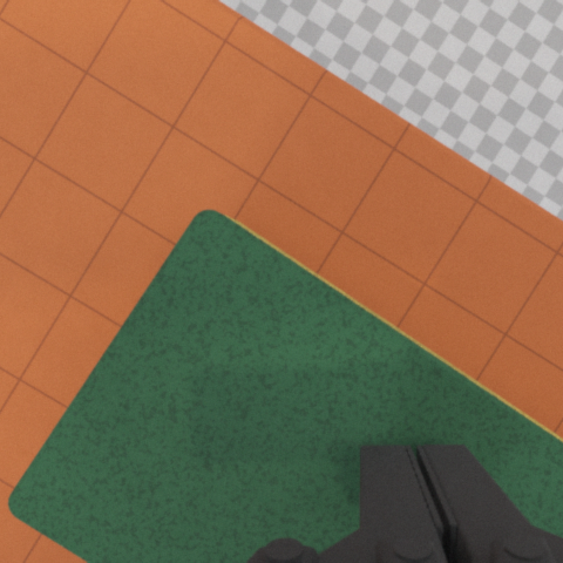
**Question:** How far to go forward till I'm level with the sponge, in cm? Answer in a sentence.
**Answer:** The sponge is 0.7 centimetres ahead.

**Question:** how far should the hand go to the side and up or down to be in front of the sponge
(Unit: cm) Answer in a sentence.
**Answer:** 2.6 centimetres to the left and 1.2 centimetres up should do it.

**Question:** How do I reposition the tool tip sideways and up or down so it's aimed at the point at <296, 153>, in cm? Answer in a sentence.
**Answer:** It needs 2.4 centimetres to the left and 7.0 centimetres up.

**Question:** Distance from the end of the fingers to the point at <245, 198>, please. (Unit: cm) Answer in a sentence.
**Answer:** Distance is 8.0 centimetres.

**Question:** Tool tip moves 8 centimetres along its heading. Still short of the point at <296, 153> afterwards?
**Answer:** no

